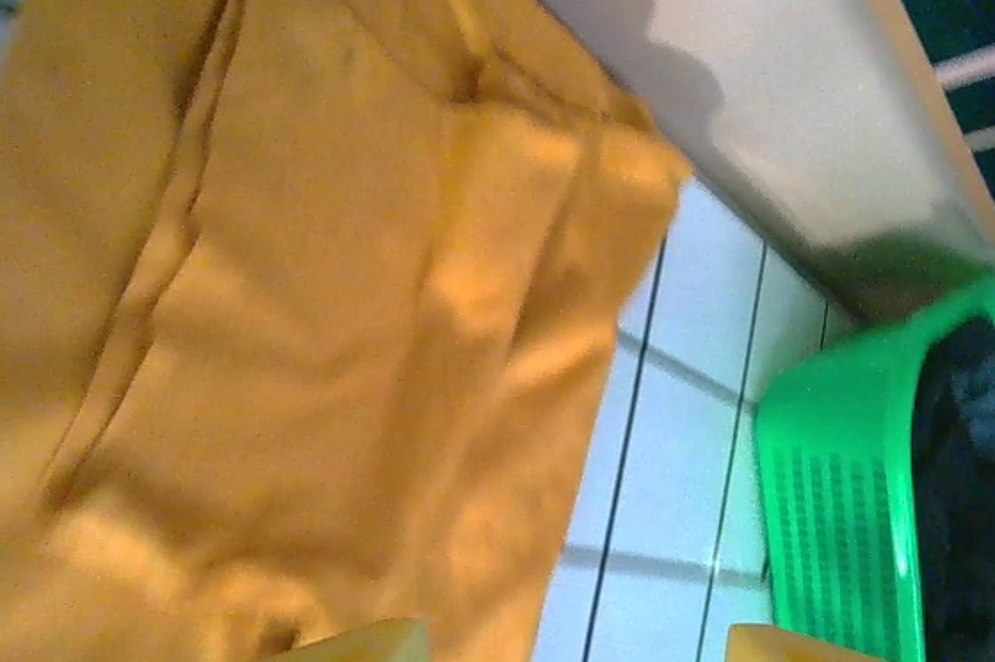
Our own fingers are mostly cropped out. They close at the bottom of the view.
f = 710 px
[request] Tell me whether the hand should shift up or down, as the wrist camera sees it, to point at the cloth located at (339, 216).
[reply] Up
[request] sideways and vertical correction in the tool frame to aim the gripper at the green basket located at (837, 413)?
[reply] 5.5 inches to the right / 3.9 inches down
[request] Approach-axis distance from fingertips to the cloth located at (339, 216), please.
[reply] ~5.6 inches
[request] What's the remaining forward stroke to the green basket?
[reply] ~10.2 inches
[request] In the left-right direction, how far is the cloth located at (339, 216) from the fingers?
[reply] 2.7 inches to the left
